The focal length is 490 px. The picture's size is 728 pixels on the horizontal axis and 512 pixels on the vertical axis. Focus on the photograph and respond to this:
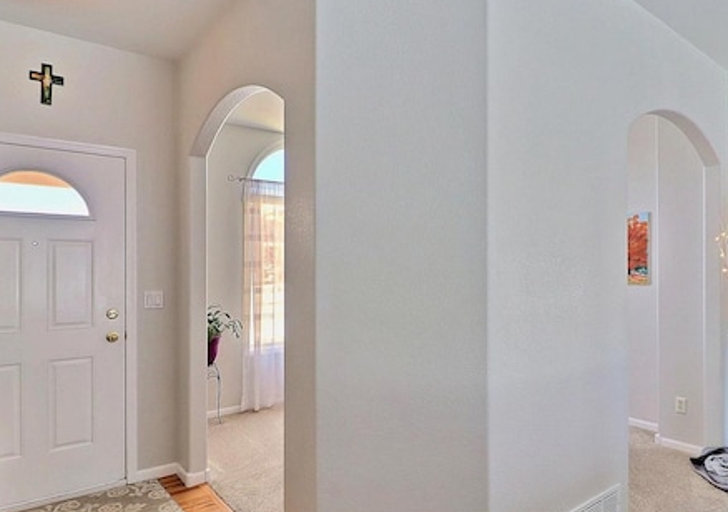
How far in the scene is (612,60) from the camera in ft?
7.60

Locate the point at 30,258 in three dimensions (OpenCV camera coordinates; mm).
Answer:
(-1832, 29, 2948)

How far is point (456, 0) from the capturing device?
1.80m

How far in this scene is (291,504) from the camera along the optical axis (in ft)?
6.17

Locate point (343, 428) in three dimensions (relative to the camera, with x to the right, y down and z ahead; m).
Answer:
(-0.07, 0.62, 1.74)

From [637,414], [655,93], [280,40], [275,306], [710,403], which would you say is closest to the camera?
[280,40]

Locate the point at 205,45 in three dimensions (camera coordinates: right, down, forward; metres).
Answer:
(-0.87, -1.16, 2.98)

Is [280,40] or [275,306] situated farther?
[275,306]

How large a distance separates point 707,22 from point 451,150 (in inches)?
78.3

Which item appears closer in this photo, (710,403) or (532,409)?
(532,409)

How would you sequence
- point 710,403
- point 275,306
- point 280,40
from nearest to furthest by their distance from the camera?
point 280,40 < point 710,403 < point 275,306

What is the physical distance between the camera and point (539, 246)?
6.24 ft

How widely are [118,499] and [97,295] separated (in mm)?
1197

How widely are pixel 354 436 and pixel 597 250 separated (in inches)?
53.3

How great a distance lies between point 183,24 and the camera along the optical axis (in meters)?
2.88

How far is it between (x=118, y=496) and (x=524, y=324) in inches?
102

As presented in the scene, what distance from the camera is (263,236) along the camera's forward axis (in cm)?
488

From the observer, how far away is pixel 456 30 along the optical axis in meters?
1.79

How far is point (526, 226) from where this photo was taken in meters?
1.86

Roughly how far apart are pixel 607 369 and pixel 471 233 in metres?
1.06

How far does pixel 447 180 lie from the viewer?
175 centimetres

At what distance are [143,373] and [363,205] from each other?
220 cm

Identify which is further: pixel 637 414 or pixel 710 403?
pixel 637 414
